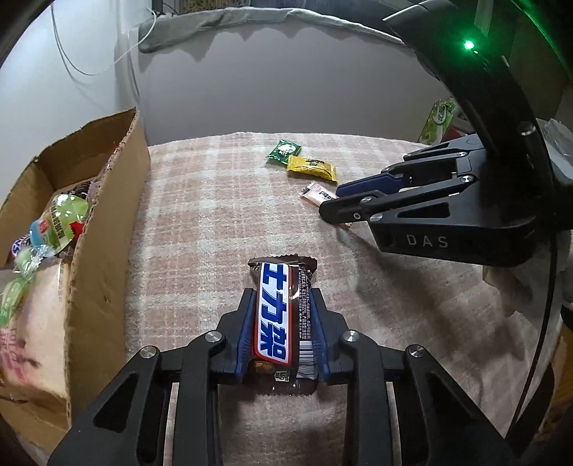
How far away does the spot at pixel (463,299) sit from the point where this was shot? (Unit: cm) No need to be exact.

13 cm

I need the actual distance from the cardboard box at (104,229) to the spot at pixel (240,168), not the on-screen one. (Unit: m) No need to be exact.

0.13 m

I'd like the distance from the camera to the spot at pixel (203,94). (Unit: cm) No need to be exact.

50 cm

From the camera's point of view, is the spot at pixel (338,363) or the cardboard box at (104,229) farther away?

the cardboard box at (104,229)

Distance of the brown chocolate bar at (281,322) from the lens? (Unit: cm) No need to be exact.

10 cm

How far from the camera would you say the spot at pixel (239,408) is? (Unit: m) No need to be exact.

0.09 m

